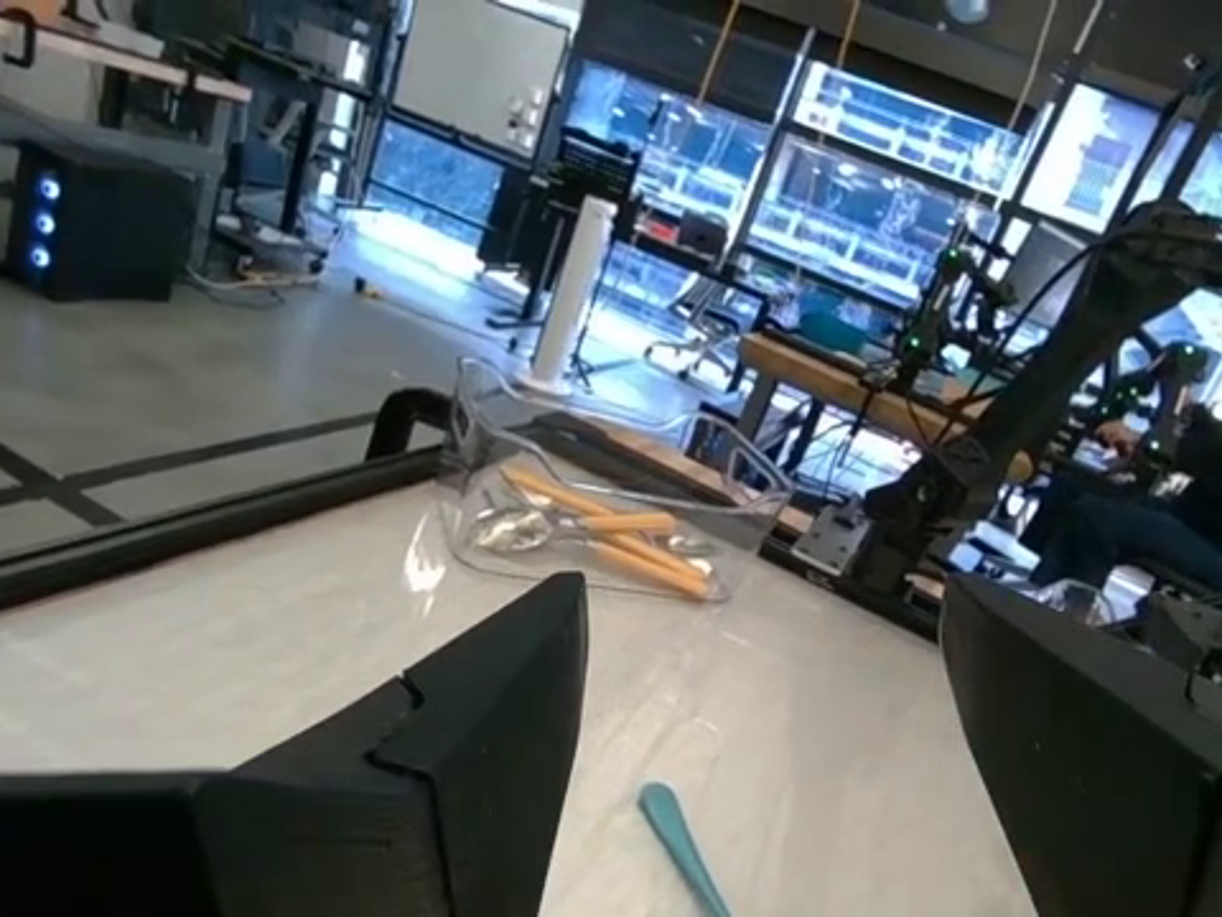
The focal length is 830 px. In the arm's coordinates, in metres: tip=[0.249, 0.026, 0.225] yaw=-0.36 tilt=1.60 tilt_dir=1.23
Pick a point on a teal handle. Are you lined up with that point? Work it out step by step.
Teal handle: pixel (658, 801)
Where the gripper would land if it went straight down: below the picture
Error right in the picture ≈ 0.063 m
Error up in the picture ≈ 0.250 m
Picture right, in the arm's axes = (cos(yaw), sin(yaw)) = (cos(-0.36), sin(-0.36)) = (0.936, -0.352)
Picture up, in the arm's axes = (-sin(yaw), cos(yaw)) = (0.352, 0.936)
Move = error right × picture right + error up × picture up = 0.063 × (0.936, -0.352) + 0.250 × (0.352, 0.936) = (0.147, 0.212) m
New position = tip + move = (0.249, 0.026) + (0.147, 0.212) = (0.396, 0.238) m
Length of the move = √(0.147² + 0.212²) = 0.258 m
Lined up (within 0.02 m)? 0.258 ≥ 0.02, so no
